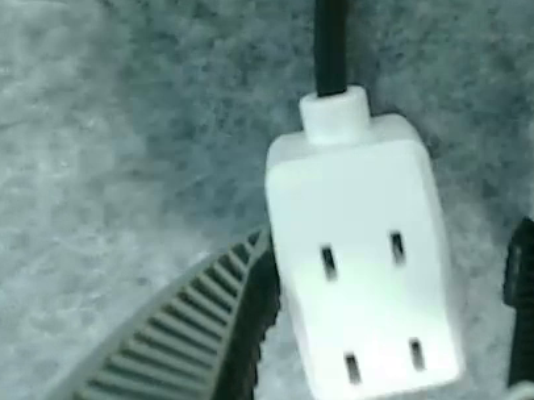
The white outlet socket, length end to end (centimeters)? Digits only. 5.6
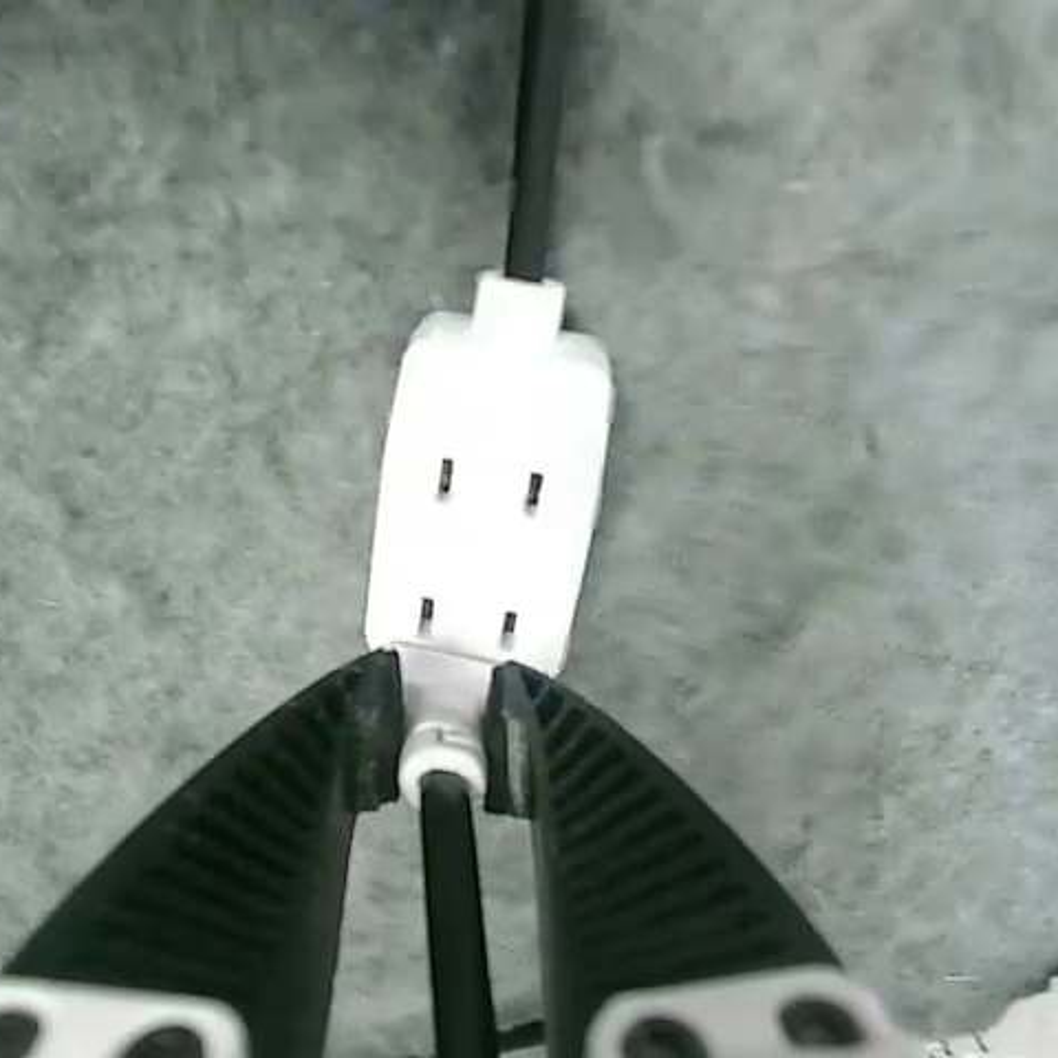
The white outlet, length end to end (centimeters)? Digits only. 5.3
